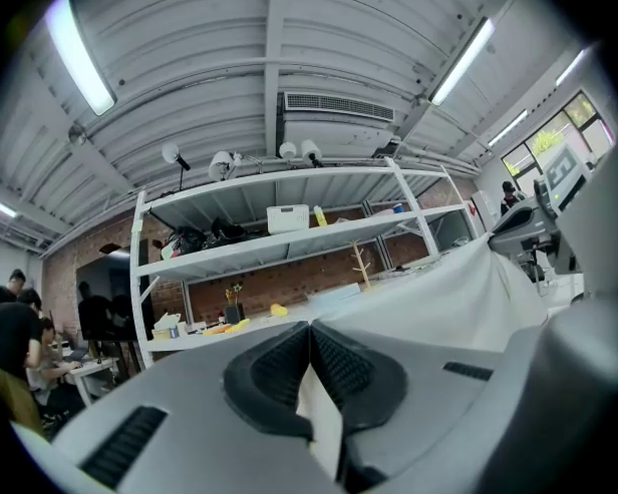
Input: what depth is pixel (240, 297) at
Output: 1.22 meters
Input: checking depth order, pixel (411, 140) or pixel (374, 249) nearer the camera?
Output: pixel (374, 249)
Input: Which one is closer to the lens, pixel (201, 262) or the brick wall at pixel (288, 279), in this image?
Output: pixel (201, 262)
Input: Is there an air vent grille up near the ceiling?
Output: Yes, there is.
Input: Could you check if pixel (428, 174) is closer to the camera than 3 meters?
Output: yep
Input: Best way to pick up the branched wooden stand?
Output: Grip the main stem gently, avoiding the thin branches.
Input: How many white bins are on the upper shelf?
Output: One.
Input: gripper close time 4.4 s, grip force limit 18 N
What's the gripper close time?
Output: The gripper close time is 4.4 s.
